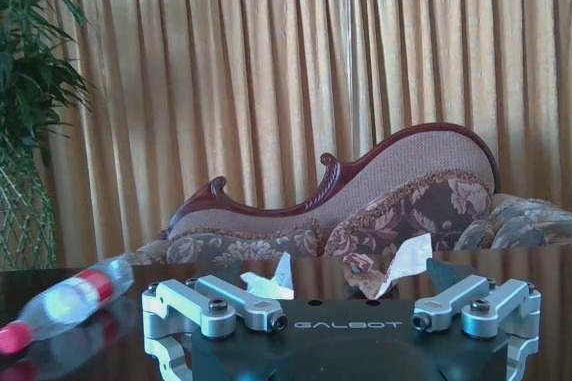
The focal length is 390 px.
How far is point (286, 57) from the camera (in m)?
2.434
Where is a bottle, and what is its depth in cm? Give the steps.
Position in the image: (65, 302)
Endpoints: (54, 285), (75, 326)
Size in pixels = sqrt((75 - 54)**2 + (326 - 285)**2) = 46 px
Actual size ~ 6.3 cm
Distance = focal length * actual size / size in pixels = 390 * 6.3 / 46 = 53.4 cm
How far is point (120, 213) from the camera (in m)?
2.604
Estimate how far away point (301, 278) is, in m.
0.636
